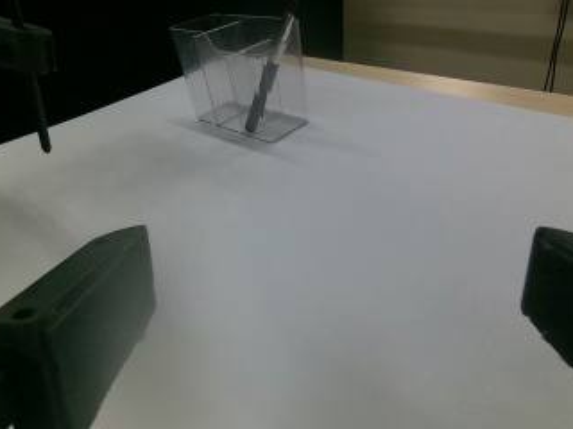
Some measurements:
Operator: From the camera, how far is the spot at pixel (54, 186) (inches)?
Robot: Somewhere near 14.8 inches.
Operator: Find the real distance, not the image one, between the spot at pixel (54, 186) and the spot at pixel (203, 161). I need it in inches.
Robot: It comes to 5.6 inches.
Operator: If you stretched a string from the spot at pixel (292, 331) straight to the spot at pixel (267, 410), how long would it be (inches)?
Robot: Roughly 1.7 inches in a straight line.
Operator: What is the direct line distance between the spot at pixel (115, 226) and the spot at pixel (436, 277) (inches)?
Robot: I get 9.4 inches.
